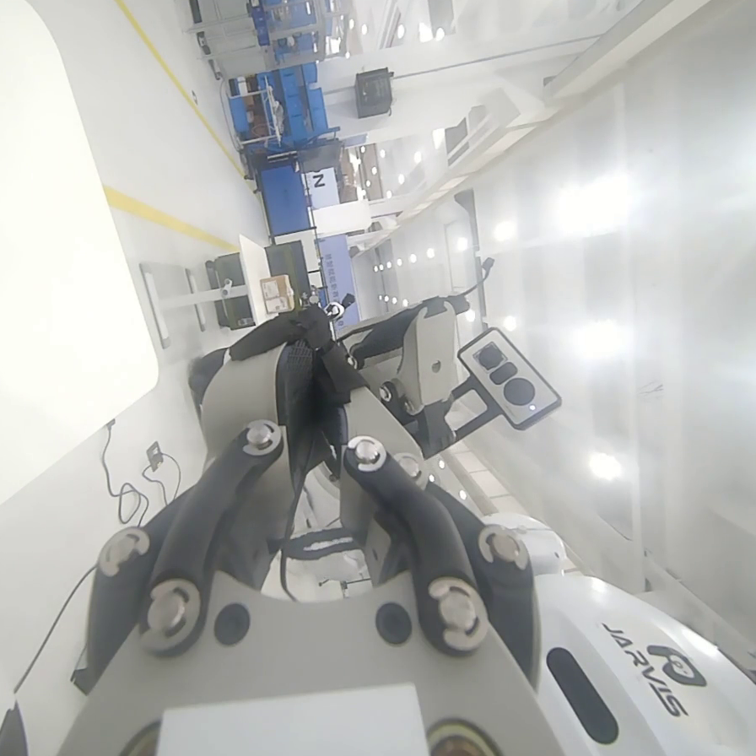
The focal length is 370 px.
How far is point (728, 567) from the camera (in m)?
3.929
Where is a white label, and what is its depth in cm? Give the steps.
Pixel: (353, 747)
Endpoints: (159, 744), (426, 744)
Apparent span = 426 − 159 = 267 px
True span ≈ 3.5 cm
Depth = focal length × true span ÷ apparent span = 370 × 3.5 ÷ 267 = 4.9 cm
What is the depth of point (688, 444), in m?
4.071
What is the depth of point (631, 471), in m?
4.670
